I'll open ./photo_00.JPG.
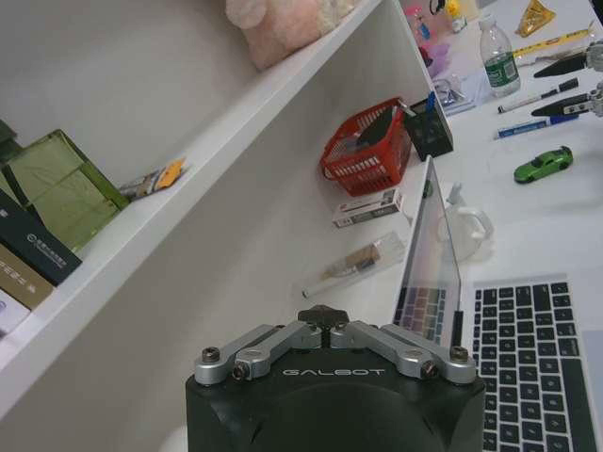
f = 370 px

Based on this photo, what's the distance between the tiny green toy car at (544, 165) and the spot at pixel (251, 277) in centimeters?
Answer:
Looks like 51.3 cm.
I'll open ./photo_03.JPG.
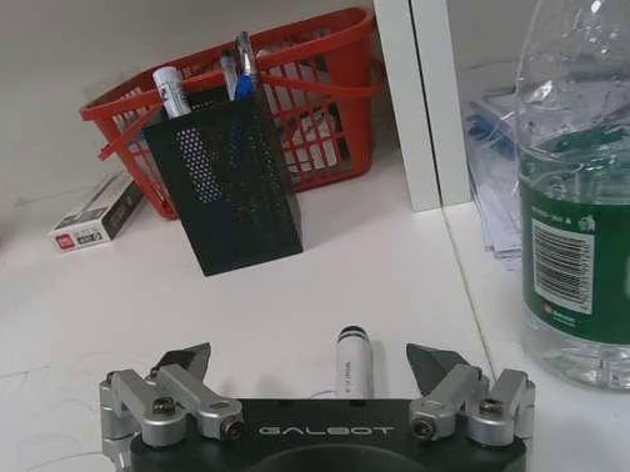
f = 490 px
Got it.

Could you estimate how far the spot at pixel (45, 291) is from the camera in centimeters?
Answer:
About 38.8 cm.
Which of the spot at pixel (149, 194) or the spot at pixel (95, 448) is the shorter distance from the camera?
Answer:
The spot at pixel (95, 448) sits closer.
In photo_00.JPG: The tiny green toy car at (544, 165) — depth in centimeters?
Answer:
58.2 cm.
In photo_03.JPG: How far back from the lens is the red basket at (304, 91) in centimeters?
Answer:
Its depth is about 36.4 cm.
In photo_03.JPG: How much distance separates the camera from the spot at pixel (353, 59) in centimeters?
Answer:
35.8 cm from the camera.
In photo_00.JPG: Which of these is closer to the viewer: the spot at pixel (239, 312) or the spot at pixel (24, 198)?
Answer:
Closer: the spot at pixel (24, 198)
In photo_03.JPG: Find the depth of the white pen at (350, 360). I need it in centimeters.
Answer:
21.4 cm from the camera.
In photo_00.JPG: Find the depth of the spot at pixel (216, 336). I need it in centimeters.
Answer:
Estimated at 57.2 cm.
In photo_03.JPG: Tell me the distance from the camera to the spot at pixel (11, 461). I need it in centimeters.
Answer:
Estimated at 23.0 cm.
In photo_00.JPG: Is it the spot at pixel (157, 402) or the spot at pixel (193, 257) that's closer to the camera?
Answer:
The spot at pixel (157, 402).
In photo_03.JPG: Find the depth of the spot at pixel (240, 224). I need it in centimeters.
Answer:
31.8 cm, roughly.
